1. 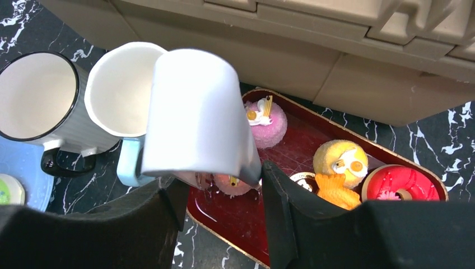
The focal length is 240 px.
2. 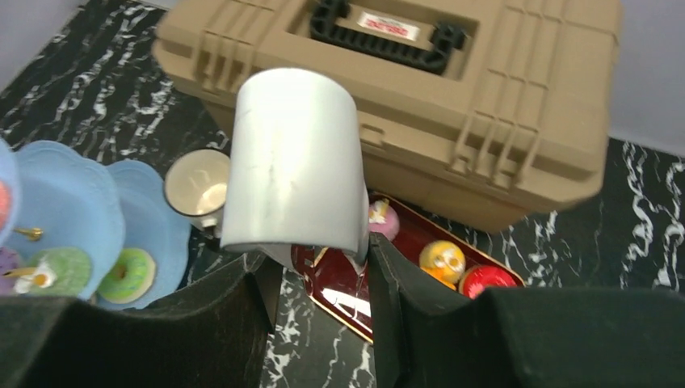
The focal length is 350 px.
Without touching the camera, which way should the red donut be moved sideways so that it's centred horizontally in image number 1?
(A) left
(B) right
(A) left
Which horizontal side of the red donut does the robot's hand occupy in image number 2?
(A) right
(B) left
(B) left
